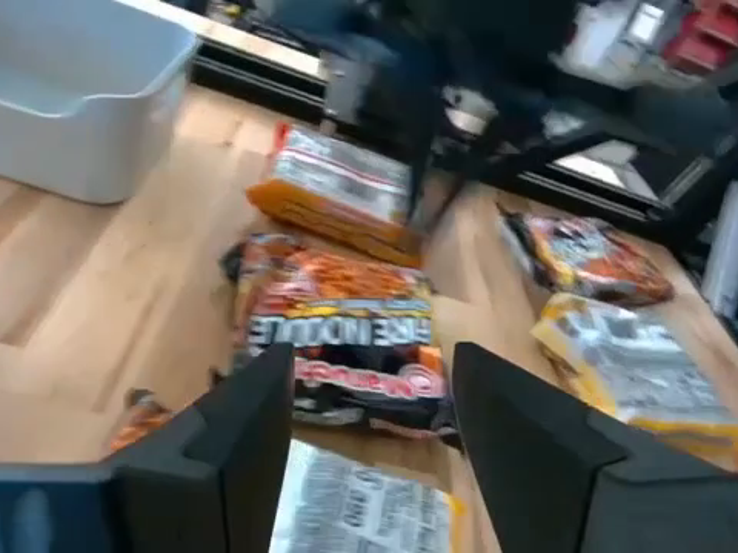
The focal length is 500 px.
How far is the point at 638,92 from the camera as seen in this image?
0.198m

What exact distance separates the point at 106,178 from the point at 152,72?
0.125m

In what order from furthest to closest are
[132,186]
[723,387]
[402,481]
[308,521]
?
[723,387]
[132,186]
[402,481]
[308,521]

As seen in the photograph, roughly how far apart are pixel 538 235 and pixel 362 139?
18.9cm

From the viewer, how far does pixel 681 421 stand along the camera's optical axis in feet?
1.050

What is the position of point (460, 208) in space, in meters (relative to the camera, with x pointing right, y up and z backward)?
(0.086, 0.065, -0.481)

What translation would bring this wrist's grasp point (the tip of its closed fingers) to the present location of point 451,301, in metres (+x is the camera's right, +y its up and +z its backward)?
(0.057, 0.001, -0.263)

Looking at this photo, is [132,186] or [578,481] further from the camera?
[132,186]

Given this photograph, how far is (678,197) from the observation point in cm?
57.4

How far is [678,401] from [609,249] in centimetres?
15.7

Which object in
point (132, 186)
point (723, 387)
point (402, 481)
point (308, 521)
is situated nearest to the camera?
point (308, 521)

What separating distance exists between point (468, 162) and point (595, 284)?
22.5 cm

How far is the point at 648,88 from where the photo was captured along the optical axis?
0.646 ft

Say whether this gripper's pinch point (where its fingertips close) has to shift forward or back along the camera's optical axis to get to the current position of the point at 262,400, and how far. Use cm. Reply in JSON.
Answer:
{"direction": "back", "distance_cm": 3.5}

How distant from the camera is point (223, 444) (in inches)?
2.39

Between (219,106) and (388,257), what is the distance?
0.228 meters

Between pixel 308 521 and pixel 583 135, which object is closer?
pixel 308 521

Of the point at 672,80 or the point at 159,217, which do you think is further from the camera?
the point at 159,217

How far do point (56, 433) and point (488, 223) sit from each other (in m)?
0.387

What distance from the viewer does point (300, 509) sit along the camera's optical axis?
15.9 cm

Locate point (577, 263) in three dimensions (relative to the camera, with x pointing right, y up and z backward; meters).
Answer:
(0.167, 0.010, -0.413)

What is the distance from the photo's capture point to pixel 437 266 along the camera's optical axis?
1.302 ft

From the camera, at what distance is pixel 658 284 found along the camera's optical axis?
43.0cm

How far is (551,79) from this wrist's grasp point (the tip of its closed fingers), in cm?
15.4

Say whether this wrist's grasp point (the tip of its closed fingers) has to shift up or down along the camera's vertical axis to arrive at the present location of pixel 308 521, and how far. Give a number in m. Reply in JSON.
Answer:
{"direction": "down", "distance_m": 0.058}

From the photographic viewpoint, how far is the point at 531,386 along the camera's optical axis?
85 millimetres

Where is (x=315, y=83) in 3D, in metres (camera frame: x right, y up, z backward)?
(-0.057, 0.204, -0.526)
